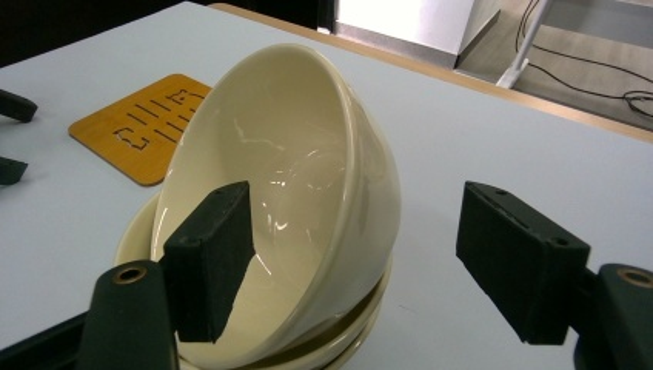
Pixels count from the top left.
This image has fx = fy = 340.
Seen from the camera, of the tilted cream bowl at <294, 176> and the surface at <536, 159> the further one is the surface at <536, 159>.
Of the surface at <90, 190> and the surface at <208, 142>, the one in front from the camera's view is the surface at <208, 142>.
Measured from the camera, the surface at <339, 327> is 11.9 cm away.
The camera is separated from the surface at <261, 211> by 17.2 cm.
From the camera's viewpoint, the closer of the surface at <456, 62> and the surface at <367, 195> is the surface at <367, 195>.
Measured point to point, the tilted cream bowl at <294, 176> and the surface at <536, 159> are 26.8 cm apart.
